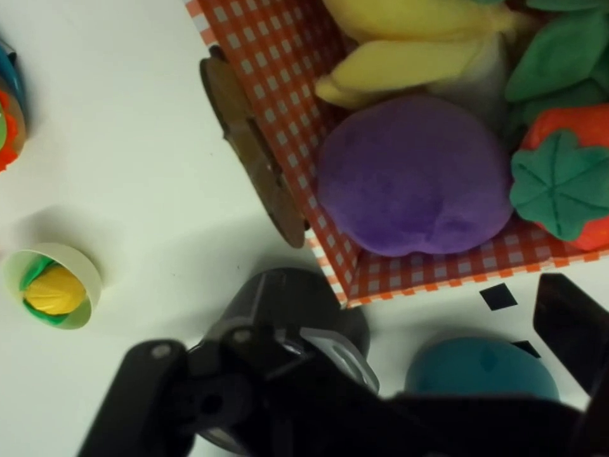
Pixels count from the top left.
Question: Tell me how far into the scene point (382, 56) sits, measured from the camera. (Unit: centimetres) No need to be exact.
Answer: 18cm

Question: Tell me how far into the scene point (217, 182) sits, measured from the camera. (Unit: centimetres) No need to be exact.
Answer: 33cm

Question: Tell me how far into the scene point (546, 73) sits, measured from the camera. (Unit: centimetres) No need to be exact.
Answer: 18cm

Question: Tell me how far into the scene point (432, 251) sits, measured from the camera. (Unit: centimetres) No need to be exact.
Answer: 20cm

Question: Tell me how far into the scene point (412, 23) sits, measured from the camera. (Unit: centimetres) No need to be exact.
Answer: 18cm

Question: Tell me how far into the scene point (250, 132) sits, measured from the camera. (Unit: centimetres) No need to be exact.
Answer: 17cm

